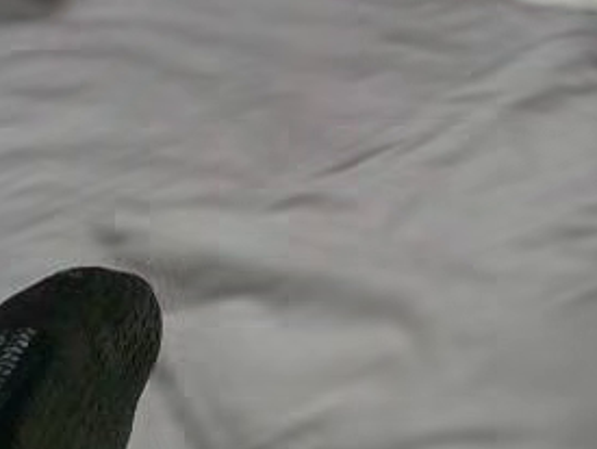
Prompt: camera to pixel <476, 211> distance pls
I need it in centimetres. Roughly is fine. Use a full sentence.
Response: The depth at pixel <476, 211> is 54 cm.

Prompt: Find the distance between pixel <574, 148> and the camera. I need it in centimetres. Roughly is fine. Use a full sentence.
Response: The camera sees pixel <574, 148> at a depth of 59 cm.

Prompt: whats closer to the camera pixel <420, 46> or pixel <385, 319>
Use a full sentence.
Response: In this photo, of pixel <420, 46> and pixel <385, 319>, the one closer to the camera is pixel <385, 319>.

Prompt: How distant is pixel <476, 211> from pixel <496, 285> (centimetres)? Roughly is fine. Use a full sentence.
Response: The 3D distance between pixel <496, 285> and pixel <476, 211> comes to 9 cm.

